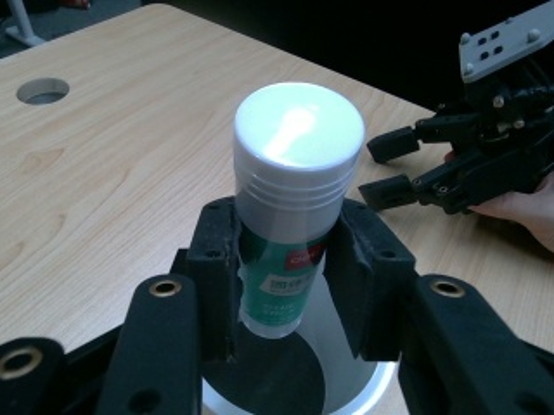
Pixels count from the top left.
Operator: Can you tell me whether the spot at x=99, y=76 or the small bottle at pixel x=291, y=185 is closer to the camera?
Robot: The small bottle at pixel x=291, y=185.
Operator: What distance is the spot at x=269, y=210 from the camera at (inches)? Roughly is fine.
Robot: ~3 inches.
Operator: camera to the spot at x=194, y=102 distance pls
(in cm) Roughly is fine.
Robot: ~38 centimeters.
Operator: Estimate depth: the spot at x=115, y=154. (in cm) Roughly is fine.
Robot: ~32 centimeters.
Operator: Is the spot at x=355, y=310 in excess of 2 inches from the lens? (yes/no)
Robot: Yes.
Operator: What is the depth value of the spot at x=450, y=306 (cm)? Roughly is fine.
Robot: ~7 centimeters.
